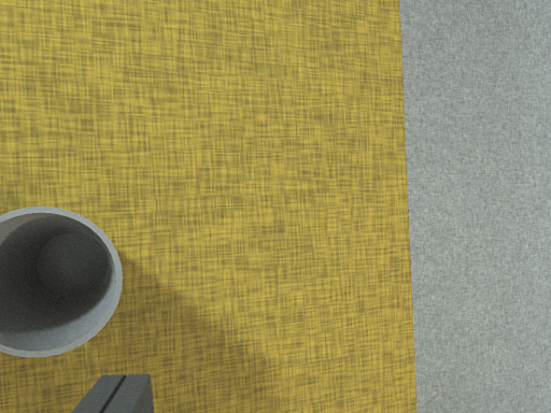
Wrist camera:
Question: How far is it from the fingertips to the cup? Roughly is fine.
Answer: approx. 23 cm

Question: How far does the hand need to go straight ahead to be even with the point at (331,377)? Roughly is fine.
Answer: approx. 22 cm

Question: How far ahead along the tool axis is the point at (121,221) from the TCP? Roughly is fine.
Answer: approx. 21 cm

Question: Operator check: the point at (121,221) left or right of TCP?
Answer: left

